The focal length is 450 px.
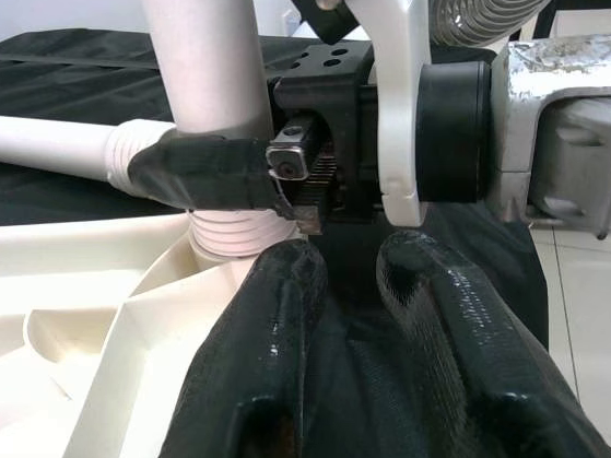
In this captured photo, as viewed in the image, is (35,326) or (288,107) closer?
(288,107)

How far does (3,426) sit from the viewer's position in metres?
0.163

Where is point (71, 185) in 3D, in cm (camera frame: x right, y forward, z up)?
(-15.5, 29.7, 2.9)

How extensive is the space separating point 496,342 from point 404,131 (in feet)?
0.227

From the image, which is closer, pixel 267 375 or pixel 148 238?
pixel 267 375

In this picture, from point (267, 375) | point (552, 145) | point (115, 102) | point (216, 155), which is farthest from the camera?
point (115, 102)

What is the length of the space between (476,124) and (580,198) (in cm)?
3.2

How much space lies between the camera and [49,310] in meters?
0.181

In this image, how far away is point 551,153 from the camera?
110 mm

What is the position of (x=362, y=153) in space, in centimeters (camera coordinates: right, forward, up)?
(1.7, 13.2, 2.3)

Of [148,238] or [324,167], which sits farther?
[148,238]

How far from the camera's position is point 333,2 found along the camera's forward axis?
10.3 cm

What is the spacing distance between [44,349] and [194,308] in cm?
6.2

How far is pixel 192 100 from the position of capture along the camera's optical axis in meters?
0.147

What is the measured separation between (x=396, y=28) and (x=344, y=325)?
13.3 centimetres

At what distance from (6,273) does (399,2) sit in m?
0.228

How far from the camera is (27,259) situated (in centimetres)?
22.3

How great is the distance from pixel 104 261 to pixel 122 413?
0.286ft

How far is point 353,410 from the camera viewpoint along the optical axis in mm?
172

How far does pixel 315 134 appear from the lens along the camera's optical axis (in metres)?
0.131

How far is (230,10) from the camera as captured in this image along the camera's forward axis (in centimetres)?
13.5

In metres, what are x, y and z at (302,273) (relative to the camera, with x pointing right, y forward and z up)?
(-0.001, 0.084, -0.008)

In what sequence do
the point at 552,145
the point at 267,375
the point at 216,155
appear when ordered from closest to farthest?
the point at 267,375
the point at 552,145
the point at 216,155
